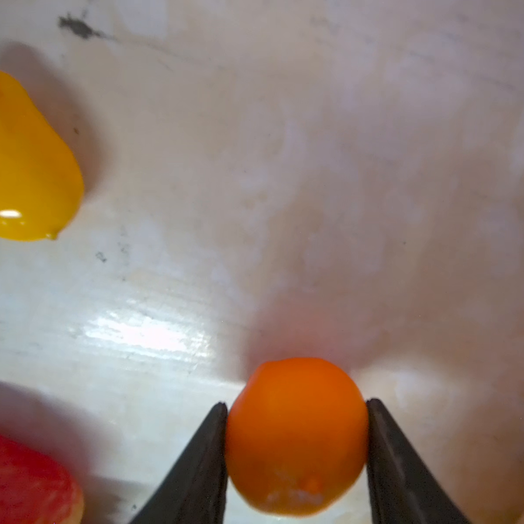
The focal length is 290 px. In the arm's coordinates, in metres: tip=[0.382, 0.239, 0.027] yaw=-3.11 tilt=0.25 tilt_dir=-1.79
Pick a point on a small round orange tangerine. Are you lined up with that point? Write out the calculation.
Small round orange tangerine: pixel (296, 433)
Where the gripper would land: (301, 420)
Error right in the picture ≈ -0.003 m
Error up in the picture ≈ 0.010 m, ignoring height (the point only appears below the landing spot because of the viewpoint)
Picture right, in the arm's axes = (cos(yaw), sin(yaw)) = (cos(-3.11), sin(-3.11)) = (-1.000, -0.032)
Picture up, in the arm's axes = (-sin(yaw), cos(yaw)) = (0.032, -1.000)
Move = error right · picture right + error up · picture up = -0.003 · (-1.000, -0.032) + 0.010 · (0.032, -1.000) = (0.003, -0.010) m
Target = tip + move = (0.382, 0.239) + (0.003, -0.010) = (0.385, 0.229) m
Length of the move = √(0.003² + (-0.010)²) = 0.010 m
Lined up (within 0.02 m)? 0.010 < 0.02, so yes
